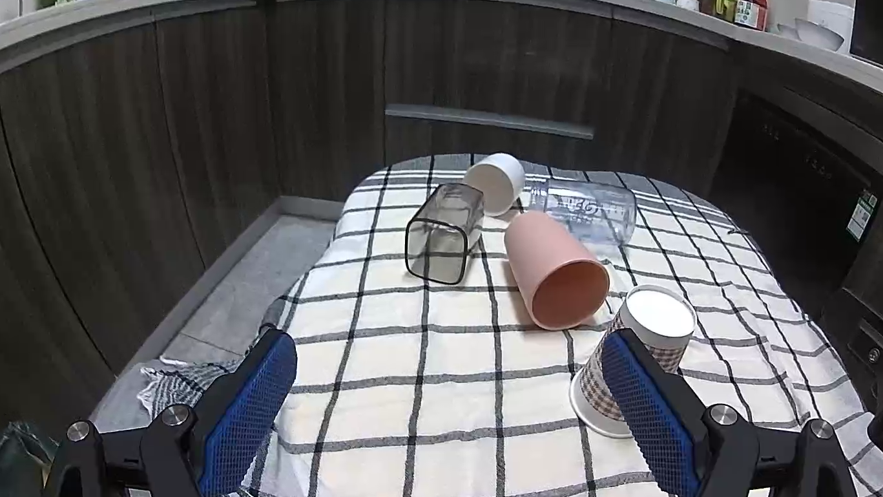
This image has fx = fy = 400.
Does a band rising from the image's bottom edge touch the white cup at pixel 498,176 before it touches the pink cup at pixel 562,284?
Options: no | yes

no

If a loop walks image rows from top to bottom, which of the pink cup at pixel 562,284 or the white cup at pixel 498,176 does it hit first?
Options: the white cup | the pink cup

the white cup

